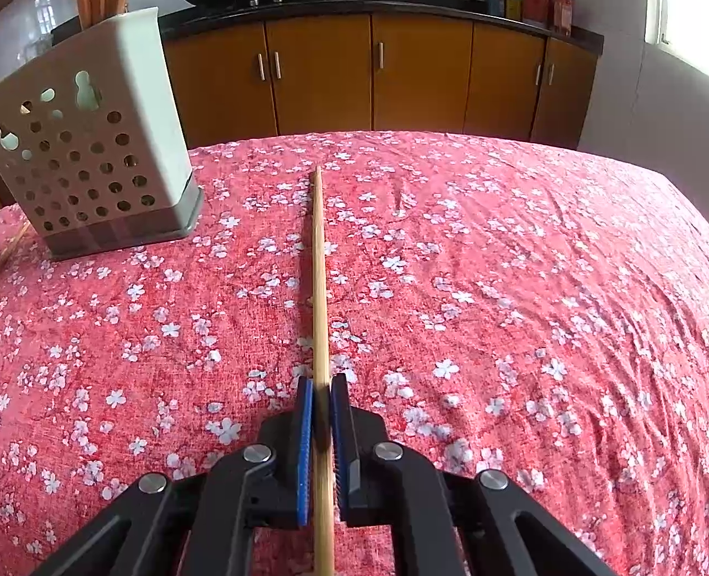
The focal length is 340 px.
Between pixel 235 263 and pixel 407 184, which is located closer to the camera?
pixel 235 263

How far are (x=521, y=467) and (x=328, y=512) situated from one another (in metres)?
0.074

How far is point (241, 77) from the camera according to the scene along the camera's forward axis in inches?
40.36

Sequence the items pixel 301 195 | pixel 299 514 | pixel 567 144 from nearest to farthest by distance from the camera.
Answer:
pixel 299 514 → pixel 301 195 → pixel 567 144

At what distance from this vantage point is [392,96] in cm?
119.7

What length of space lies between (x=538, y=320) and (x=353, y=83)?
1266 mm

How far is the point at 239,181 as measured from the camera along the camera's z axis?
238 mm

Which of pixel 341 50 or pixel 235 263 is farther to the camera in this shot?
pixel 341 50

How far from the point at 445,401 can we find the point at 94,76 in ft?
0.724

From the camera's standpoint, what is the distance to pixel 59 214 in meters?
0.159

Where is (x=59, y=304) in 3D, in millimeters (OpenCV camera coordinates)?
(-186, 8, 155)

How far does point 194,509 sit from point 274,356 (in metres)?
0.085

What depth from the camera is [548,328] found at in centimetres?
15.1

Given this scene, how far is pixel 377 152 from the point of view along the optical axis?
273 millimetres

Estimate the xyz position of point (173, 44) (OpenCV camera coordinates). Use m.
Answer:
(-0.612, -0.886, 0.851)

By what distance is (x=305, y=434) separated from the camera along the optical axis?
0.081 metres

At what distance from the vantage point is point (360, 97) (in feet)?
3.872

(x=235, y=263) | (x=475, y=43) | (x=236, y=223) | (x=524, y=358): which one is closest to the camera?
(x=524, y=358)

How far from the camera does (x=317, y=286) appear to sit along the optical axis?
158 millimetres

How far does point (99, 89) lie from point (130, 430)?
0.164 meters

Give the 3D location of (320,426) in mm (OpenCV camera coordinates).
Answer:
(-11, 47, 110)

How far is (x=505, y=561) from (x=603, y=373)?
13.5 cm

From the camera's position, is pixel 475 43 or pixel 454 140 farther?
pixel 475 43
